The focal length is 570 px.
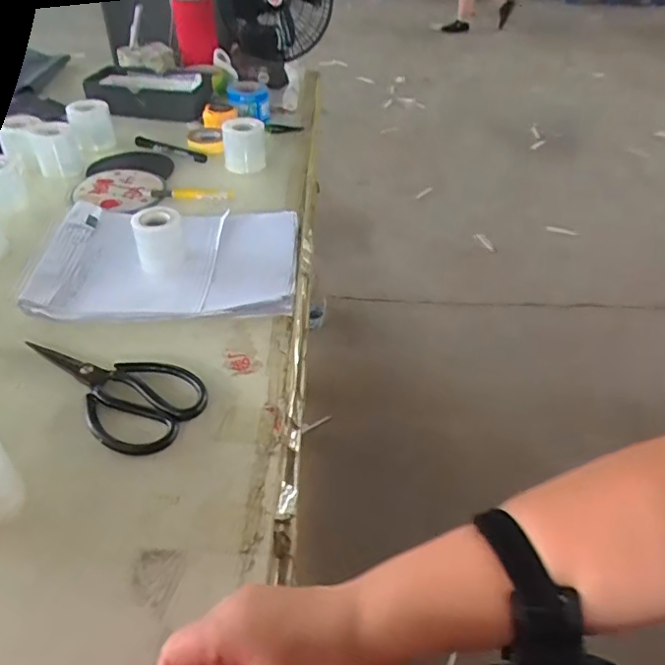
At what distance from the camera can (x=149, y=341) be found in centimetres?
60.0

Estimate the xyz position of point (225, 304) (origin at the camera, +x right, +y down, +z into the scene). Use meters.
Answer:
(-0.122, -0.032, 0.644)

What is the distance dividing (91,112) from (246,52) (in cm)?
36.3

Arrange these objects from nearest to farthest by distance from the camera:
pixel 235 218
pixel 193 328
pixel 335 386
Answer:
pixel 193 328 < pixel 235 218 < pixel 335 386

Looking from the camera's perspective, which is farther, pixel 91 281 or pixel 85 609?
pixel 91 281

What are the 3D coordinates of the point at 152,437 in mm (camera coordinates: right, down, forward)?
(-162, 95, 511)

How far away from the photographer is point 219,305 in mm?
644

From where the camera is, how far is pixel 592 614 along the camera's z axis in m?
0.305

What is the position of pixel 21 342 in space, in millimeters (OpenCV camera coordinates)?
(-333, 11, 605)

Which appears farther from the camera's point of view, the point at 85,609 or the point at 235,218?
the point at 235,218

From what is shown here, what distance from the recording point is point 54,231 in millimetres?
727

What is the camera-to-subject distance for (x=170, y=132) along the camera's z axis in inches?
42.93

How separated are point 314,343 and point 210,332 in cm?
140.1

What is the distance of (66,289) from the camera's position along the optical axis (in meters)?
0.650

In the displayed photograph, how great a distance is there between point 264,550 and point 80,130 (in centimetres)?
84.0

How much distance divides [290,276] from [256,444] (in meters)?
0.240

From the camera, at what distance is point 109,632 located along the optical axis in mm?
400

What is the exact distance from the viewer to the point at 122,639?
0.396 meters

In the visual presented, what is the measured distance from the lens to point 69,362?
0.575 meters

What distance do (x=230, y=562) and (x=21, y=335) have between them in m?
0.357

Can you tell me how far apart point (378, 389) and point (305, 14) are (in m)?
1.313

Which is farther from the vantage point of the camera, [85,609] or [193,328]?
[193,328]

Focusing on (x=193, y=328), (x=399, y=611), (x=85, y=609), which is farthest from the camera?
(x=193, y=328)
